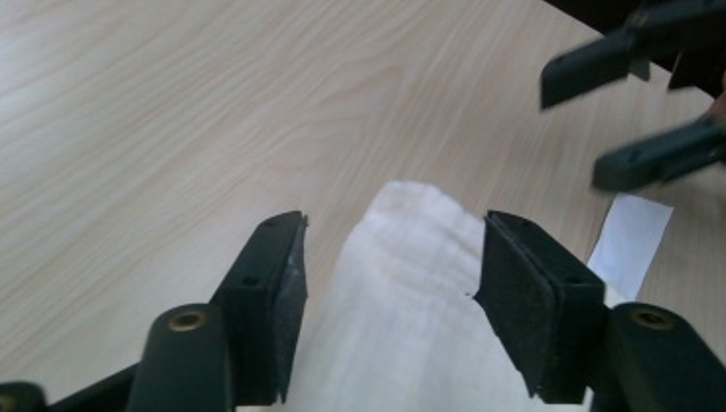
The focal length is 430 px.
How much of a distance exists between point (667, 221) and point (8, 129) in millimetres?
359

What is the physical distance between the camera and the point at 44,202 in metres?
0.17

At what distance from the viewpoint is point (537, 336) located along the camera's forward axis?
2.95 inches

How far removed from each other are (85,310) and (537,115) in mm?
278

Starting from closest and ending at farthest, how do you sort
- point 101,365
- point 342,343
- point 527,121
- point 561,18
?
point 101,365
point 342,343
point 527,121
point 561,18

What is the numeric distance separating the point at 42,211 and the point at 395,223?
0.15 metres

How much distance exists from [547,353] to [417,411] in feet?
0.36

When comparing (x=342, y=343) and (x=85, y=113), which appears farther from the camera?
(x=85, y=113)

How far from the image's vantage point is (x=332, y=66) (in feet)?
0.86

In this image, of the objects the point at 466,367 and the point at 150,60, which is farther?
the point at 150,60

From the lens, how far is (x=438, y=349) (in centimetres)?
18.2

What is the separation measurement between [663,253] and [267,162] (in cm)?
23.4

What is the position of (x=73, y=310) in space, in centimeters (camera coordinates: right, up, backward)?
(-10.5, -3.8, -15.2)

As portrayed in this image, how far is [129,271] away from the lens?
16.4cm

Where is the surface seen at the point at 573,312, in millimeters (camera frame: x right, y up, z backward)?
(34, -17, -69)

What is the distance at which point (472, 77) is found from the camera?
295 millimetres

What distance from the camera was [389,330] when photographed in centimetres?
18.1

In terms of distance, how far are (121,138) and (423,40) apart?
20.6 centimetres

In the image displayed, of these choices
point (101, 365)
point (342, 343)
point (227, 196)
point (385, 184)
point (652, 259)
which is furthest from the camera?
point (652, 259)

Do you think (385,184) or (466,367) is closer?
(466,367)

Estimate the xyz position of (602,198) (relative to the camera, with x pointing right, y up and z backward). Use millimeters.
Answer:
(146, 5, -264)

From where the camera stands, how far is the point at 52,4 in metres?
0.23

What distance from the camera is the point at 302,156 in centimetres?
21.8
